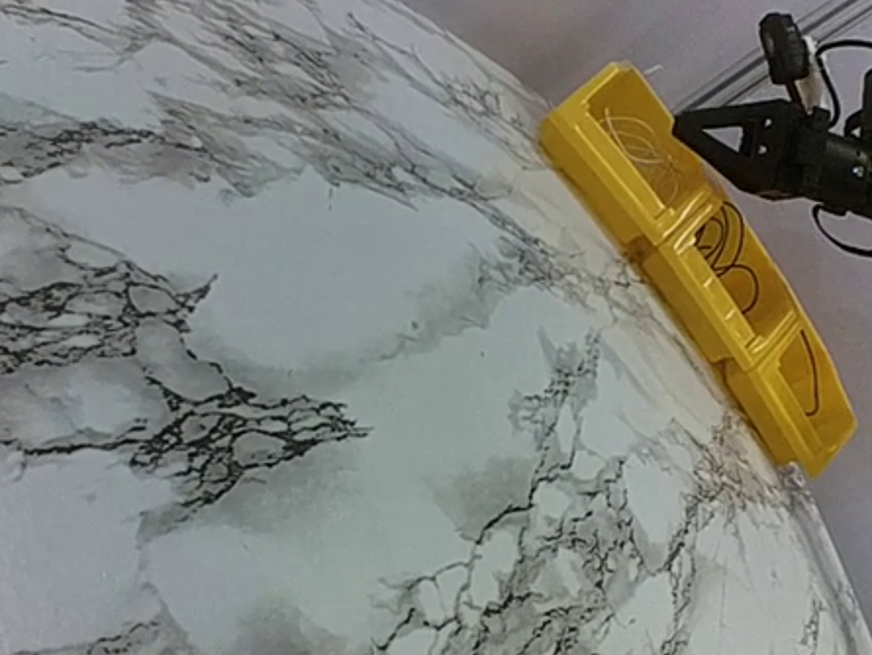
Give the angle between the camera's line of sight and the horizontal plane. 31°
